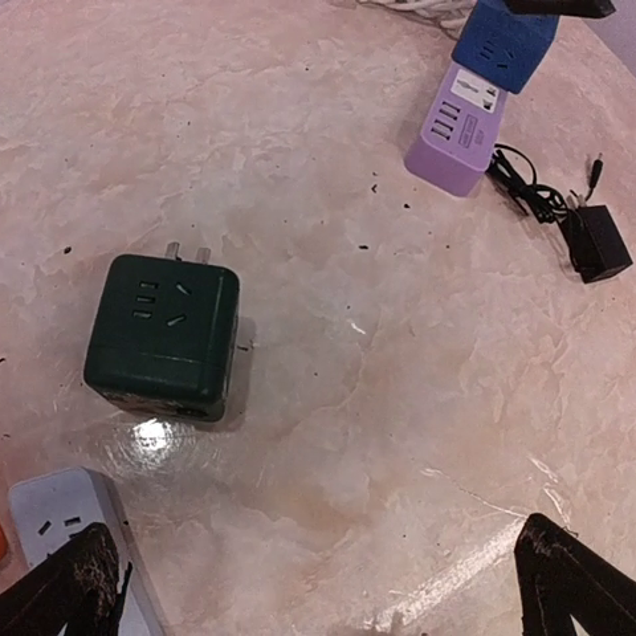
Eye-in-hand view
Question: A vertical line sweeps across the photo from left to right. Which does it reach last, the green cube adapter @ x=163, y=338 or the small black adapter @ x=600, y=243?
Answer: the small black adapter

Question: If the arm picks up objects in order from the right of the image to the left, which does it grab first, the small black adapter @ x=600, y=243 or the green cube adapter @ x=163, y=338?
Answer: the small black adapter

